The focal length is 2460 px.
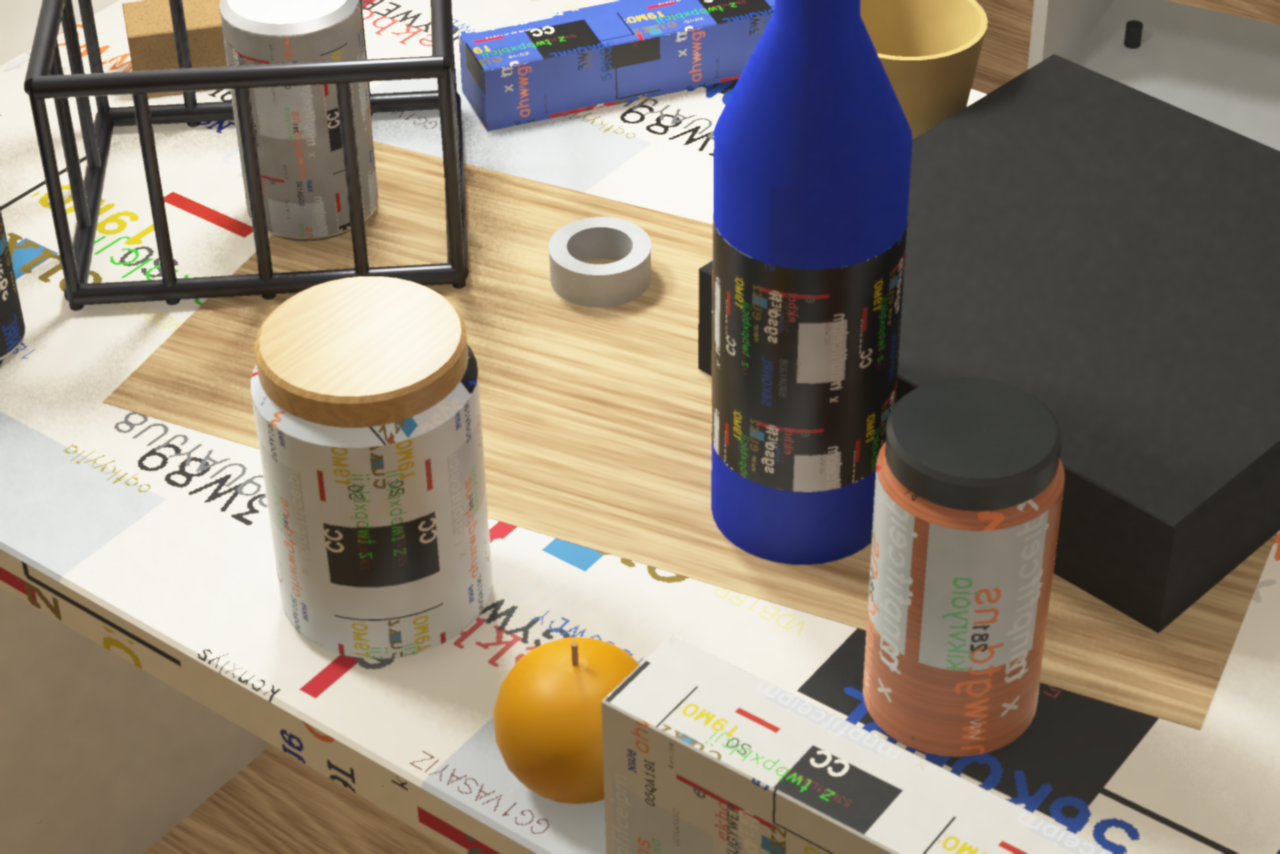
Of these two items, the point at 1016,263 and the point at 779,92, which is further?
the point at 1016,263

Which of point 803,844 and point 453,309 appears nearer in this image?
point 803,844

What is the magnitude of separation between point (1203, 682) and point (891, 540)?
16.7cm

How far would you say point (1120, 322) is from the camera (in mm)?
1058

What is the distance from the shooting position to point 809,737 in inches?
32.62

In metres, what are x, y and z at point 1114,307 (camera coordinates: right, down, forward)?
(0.206, -0.052, 1.067)

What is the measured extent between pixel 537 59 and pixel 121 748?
64.5 cm

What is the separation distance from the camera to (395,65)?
3.627ft

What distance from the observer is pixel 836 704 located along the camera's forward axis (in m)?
0.962

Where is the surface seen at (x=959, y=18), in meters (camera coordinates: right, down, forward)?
(0.160, -0.205, 1.236)

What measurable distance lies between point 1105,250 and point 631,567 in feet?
0.864

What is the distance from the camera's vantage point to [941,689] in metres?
0.910

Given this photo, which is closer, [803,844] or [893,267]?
[803,844]

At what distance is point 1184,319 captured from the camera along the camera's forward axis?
3.476 ft

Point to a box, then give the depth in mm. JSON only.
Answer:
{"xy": [605, 56], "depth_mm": 1294}

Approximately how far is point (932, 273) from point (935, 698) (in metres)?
0.244

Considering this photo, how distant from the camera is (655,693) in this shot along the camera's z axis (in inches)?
33.30

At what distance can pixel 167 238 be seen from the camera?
1154 mm
